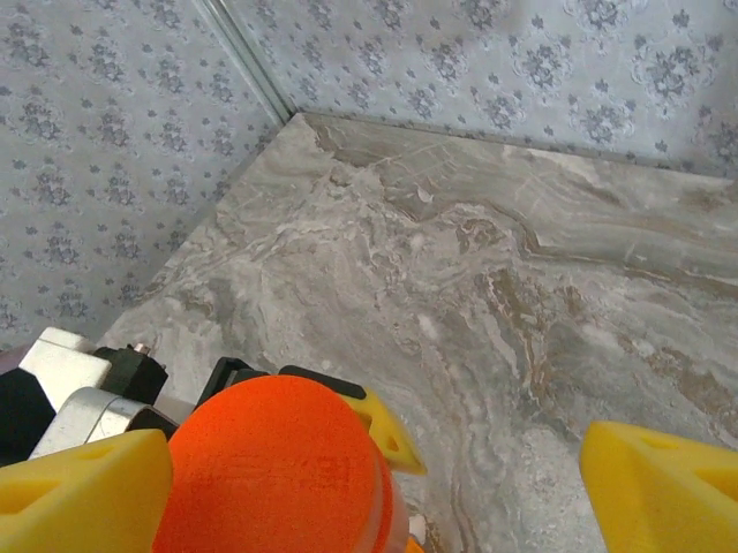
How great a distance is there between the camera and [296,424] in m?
0.10

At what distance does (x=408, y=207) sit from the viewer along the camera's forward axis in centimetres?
55.4

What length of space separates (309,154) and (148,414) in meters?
0.61

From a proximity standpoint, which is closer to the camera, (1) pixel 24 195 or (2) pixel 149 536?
(2) pixel 149 536

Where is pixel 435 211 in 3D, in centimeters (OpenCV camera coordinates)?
(7.7, -7.8, 53.4)

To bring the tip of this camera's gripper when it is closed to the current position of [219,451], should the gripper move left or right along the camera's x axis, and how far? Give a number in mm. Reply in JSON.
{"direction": "left", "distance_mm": 34}

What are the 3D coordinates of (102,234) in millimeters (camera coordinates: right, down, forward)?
(-402, -64, 670)

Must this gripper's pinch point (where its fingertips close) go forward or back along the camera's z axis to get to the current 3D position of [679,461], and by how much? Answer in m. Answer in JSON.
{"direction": "back", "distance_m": 0.022}

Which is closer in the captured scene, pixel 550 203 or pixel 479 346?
pixel 479 346

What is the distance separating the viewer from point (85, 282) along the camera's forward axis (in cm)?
67.5

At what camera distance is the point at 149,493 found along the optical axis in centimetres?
8.6

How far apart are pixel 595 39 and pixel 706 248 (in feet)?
0.69

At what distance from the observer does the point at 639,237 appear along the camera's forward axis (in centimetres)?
41.8

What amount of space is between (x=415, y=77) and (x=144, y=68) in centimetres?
39.1

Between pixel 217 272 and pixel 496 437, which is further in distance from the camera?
pixel 217 272

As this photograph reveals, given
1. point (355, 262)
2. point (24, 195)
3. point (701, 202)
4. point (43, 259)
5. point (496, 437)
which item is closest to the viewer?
point (496, 437)

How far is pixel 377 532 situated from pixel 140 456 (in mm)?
53

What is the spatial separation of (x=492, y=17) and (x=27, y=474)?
50.2 centimetres

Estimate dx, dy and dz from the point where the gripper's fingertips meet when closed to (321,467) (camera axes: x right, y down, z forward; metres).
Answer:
(-0.012, 0.005, 0.002)

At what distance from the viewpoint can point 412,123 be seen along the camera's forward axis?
25.68 inches

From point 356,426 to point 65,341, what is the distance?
11.4 cm

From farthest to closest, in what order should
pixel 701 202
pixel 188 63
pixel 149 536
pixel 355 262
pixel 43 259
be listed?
1. pixel 188 63
2. pixel 43 259
3. pixel 355 262
4. pixel 701 202
5. pixel 149 536

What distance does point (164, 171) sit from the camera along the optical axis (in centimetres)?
70.9

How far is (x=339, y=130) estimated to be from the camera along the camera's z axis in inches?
27.66

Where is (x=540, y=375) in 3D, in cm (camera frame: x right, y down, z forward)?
(14.6, 8.4, 38.5)

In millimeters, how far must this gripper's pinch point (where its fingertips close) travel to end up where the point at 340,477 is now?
10

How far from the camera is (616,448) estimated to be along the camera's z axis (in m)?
0.08
